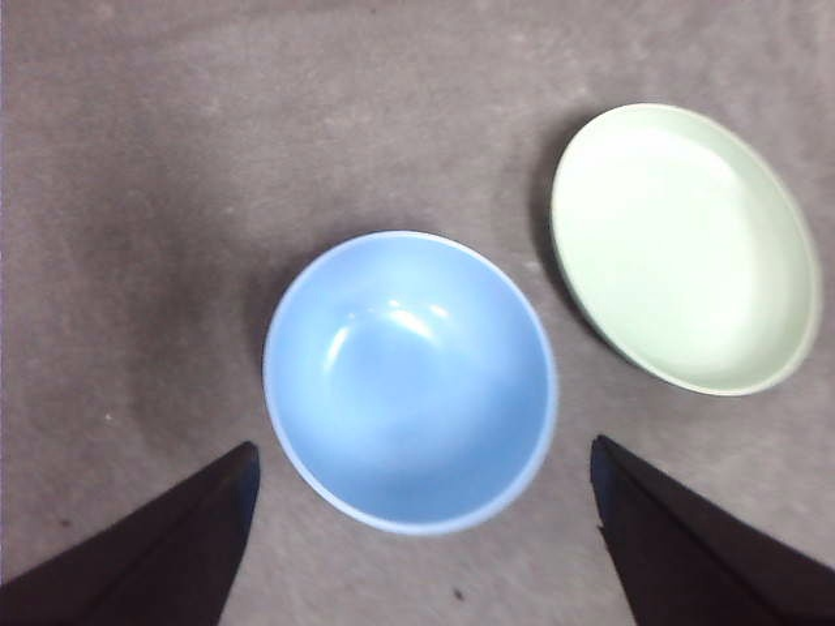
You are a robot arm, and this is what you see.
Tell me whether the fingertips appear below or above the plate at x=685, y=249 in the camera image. below
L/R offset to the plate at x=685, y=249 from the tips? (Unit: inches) right: 7 inches
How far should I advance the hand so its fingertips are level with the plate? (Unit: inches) 12 inches
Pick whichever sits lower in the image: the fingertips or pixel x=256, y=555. pixel x=256, y=555
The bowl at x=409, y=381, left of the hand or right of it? left
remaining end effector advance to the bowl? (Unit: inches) 7 inches
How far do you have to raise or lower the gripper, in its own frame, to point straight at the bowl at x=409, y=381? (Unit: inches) down: 3 inches
